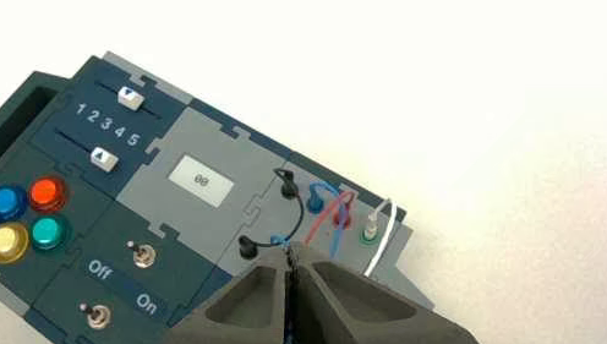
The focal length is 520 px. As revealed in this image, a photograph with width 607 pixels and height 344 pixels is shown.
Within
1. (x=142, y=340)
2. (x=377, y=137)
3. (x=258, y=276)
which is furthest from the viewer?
(x=377, y=137)

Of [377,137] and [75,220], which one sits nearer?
[75,220]

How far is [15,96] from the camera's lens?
1.455 feet

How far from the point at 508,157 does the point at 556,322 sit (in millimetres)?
151

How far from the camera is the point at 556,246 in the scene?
0.473 metres

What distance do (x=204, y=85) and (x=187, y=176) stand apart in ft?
0.534

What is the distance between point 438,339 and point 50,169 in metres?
0.402

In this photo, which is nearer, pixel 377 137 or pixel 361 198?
pixel 361 198

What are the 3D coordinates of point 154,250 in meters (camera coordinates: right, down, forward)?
(-0.113, 0.060, 0.385)

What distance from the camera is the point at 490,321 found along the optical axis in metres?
0.447

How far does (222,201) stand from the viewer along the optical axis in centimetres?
40.2

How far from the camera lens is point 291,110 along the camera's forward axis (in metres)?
0.528

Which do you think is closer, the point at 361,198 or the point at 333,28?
the point at 361,198

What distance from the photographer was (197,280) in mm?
376

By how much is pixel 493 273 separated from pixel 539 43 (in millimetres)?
250

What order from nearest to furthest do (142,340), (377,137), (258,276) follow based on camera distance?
(258,276)
(142,340)
(377,137)

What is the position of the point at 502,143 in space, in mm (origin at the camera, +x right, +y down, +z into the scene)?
(186, -27, 512)

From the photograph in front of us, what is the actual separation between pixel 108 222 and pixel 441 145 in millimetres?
313

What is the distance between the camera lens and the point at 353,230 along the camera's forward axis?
0.392 metres

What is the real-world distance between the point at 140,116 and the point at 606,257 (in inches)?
16.38

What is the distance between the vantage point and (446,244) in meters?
0.473

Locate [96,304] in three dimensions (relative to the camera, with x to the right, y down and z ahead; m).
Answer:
(-0.153, 0.098, 0.369)

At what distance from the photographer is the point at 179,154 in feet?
1.372
